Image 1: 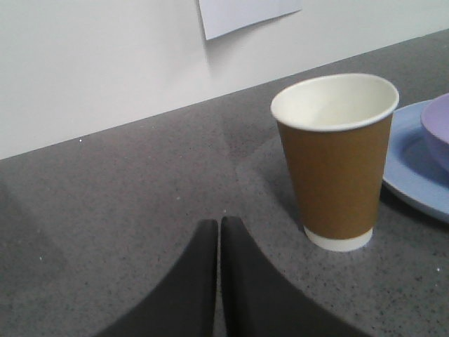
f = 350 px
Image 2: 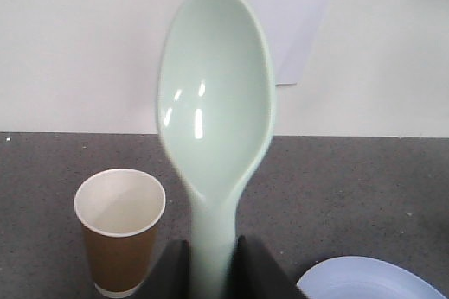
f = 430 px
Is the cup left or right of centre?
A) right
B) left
B)

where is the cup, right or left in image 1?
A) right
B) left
A)

